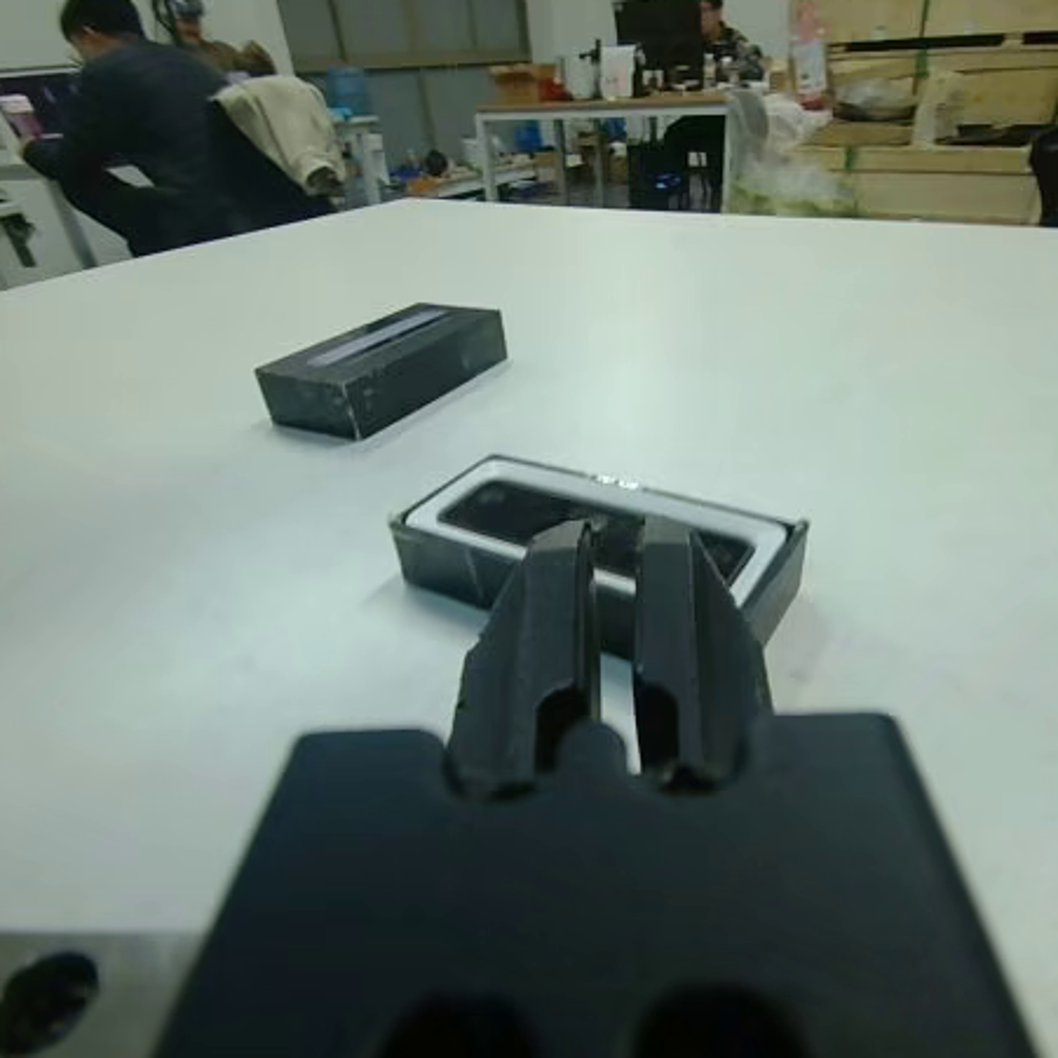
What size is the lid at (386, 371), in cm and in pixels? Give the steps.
True size ≈ 12.3 cm
Edge pixels: (271, 418), (504, 325)
Apparent size = √((504 − 271)² + (418 − 325)²) = 251 px
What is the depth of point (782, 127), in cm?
232.8
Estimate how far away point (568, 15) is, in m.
4.143
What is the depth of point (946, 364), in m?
0.327
